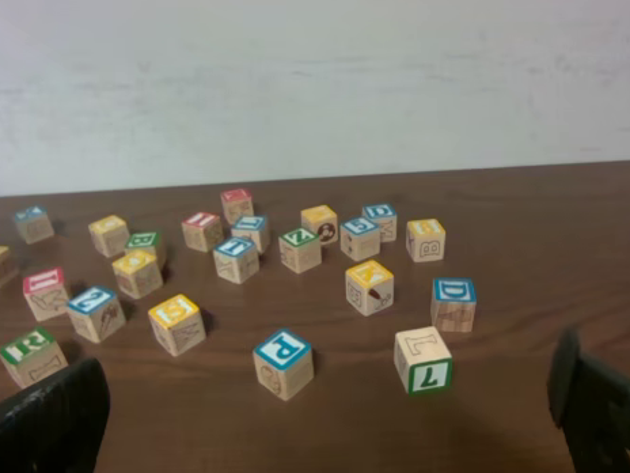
1. Depth-wise, the surface at (207,398) or the surface at (97,432): which comes first?
the surface at (97,432)
2. Depth-wise, the surface at (105,445) or the surface at (554,314): which comes first?
the surface at (105,445)
3. Depth-wise, the surface at (158,114) or the surface at (326,420): which comes first?
the surface at (326,420)
4. Can you tell how far the surface at (519,303) is from the camera? Round it. Don't use digits.
thirty-seven centimetres
